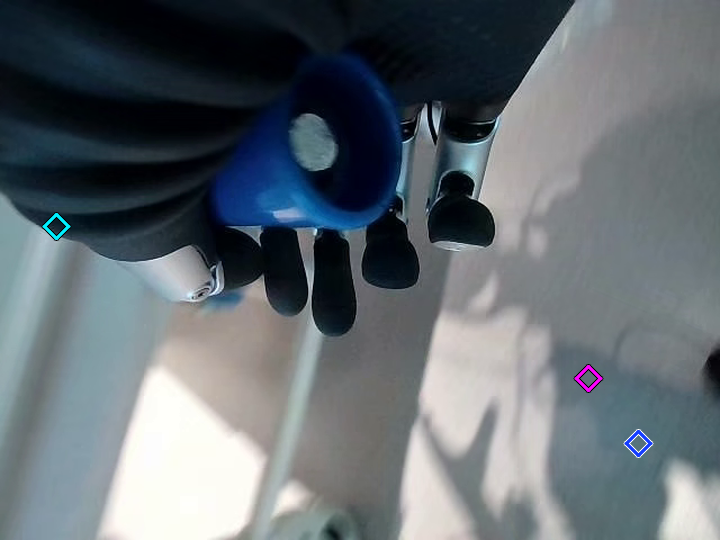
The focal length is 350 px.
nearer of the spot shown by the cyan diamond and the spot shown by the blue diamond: the spot shown by the cyan diamond
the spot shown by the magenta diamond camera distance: 47 cm
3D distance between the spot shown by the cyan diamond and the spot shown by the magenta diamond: 57 cm
